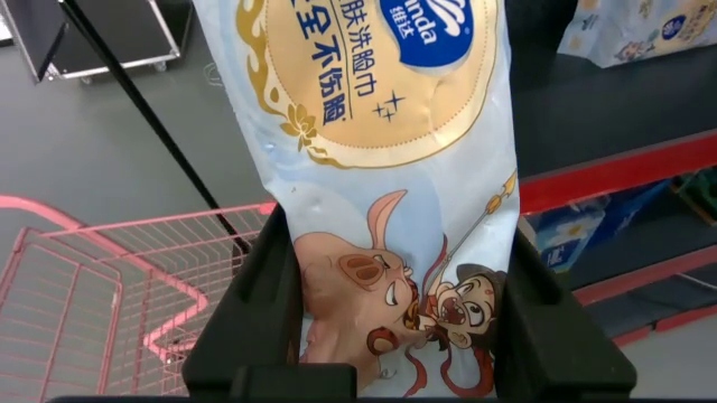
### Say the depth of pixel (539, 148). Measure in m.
0.422 m

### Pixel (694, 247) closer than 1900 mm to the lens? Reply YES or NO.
YES

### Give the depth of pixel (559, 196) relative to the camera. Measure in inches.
15.8 in

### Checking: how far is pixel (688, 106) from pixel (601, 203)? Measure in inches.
8.5 in

